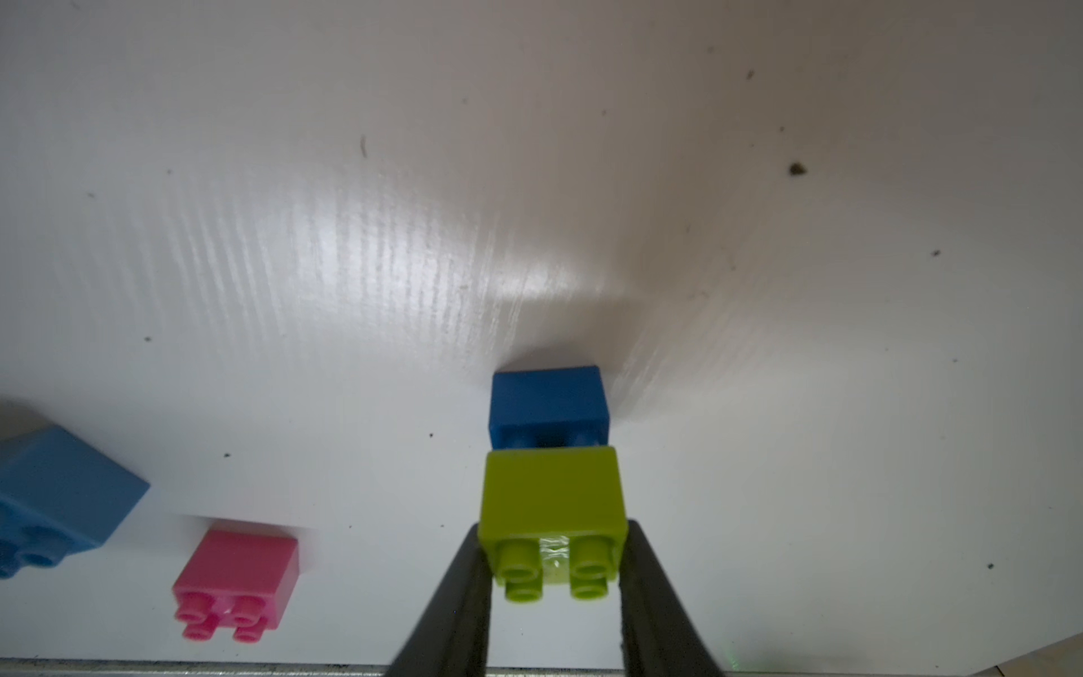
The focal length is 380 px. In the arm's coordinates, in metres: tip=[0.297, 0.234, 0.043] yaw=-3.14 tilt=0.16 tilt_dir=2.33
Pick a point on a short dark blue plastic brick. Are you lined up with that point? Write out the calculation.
Short dark blue plastic brick: pixel (549, 404)
Going straight down, the gripper lands at: (549, 549)
Error right in the picture ≈ 0.003 m
Error up in the picture ≈ 0.023 m
Picture right, in the arm's axes = (cos(yaw), sin(yaw)) = (cos(-3.14), sin(-3.14)) = (-1.000, -0.002)
Picture up, in the arm's axes = (-sin(yaw), cos(yaw)) = (0.002, -1.000)
Move = error right × picture right + error up × picture up = 0.003 × (-1.000, -0.002) + 0.023 × (0.002, -1.000) = (-0.003, -0.023) m
Target = tip + move = (0.297, 0.234) + (-0.003, -0.023) = (0.294, 0.211) m
Length of the move = √((-0.003)² + (-0.023)²) = 0.023 m
Lined up (within 0.02 m)? 0.023 ≥ 0.02, so no
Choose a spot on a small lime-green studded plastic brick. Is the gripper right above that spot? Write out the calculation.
Small lime-green studded plastic brick: pixel (550, 498)
Going straight down, the gripper lands at: (549, 549)
Error right in the picture ≈ 0.000 m
Error up in the picture ≈ 0.020 m
Picture right, in the arm's axes = (cos(yaw), sin(yaw)) = (cos(-3.14), sin(-3.14)) = (-1.000, -0.002)
Picture up, in the arm's axes = (-sin(yaw), cos(yaw)) = (0.002, -1.000)
Move = error right × picture right + error up × picture up = 0.000 × (-1.000, -0.002) + 0.020 × (0.002, -1.000) = (0.000, -0.020) m
Target = tip + move = (0.297, 0.234) + (0.000, -0.020) = (0.297, 0.214) m
Length of the move = √(0.000² + (-0.020)²) = 0.02000 m
Lined up (within 0.02 m)? 0.02000 ≥ 0.02, so no
